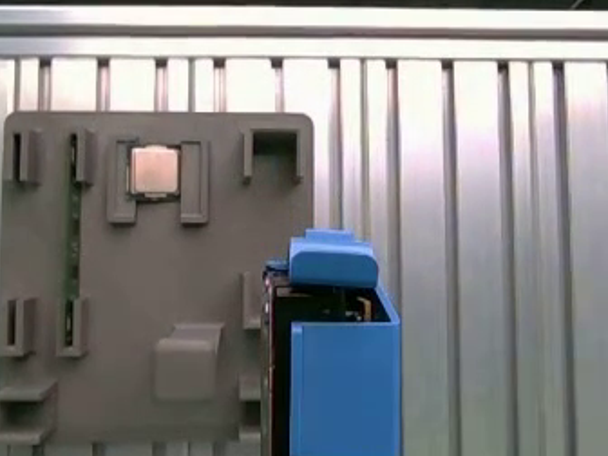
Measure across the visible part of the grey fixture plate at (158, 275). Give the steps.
Physical span: about 21.5 cm
Edges: (148, 441), (151, 112)
Span in the image = sqrt((151 - 148)^2 + (441 - 112)^2) = 329 px
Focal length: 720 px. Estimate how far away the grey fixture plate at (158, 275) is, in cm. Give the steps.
Distance = focal length * physical span / span in the image = 720 * 21.5 / 329 = 47.1 cm
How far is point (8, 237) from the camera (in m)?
0.47
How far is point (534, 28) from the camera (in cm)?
50.0
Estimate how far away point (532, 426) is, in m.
0.48
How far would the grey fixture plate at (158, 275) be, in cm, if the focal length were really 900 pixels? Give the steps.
Distance = focal length * physical span / span in the image = 900 * 21.5 / 329 = 58.8 cm
